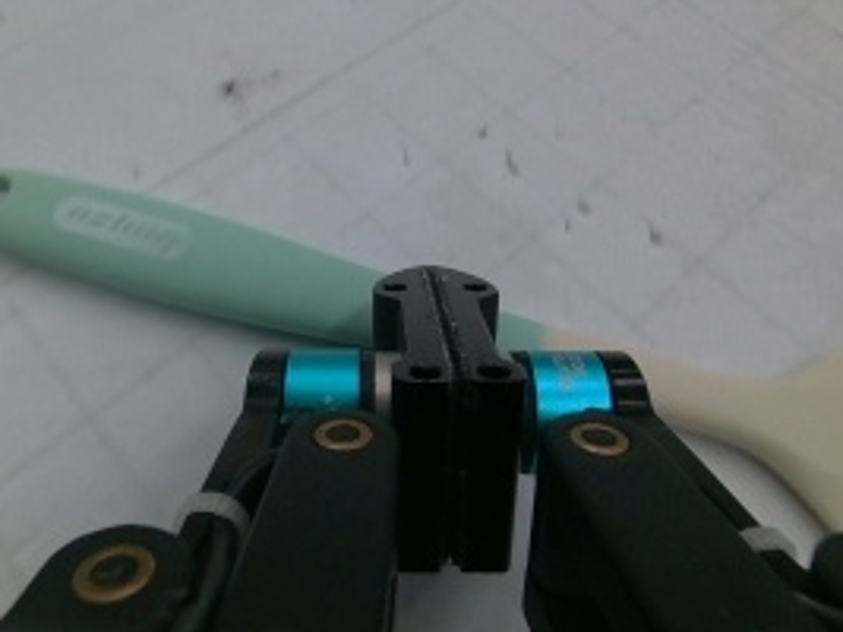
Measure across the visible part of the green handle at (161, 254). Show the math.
Physical size: about 1.8 cm
Edges: (148, 299), (176, 205)
Size in pixels = sqrt((176 - 148)^2 + (299 - 205)^2) = 98 px
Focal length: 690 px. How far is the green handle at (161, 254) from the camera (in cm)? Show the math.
Distance = focal length * physical size / size in pixels = 690 * 1.8 / 98 = 12.7 cm
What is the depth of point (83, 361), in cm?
11.2
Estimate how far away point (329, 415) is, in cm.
7.3
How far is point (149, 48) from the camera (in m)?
0.147
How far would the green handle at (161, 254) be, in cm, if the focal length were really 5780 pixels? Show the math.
Distance = focal length * physical size / size in pixels = 5780 * 1.8 / 98 = 106.2 cm
